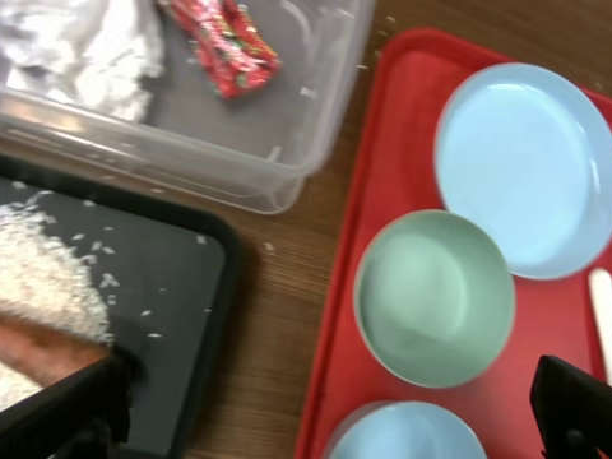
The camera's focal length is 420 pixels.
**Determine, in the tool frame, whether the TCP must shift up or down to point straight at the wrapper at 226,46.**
Up

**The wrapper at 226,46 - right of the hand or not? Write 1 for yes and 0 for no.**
0

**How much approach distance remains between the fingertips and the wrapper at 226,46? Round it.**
Approx. 0.26 metres

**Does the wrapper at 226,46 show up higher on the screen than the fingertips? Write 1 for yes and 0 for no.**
1

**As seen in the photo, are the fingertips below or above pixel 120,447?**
Above

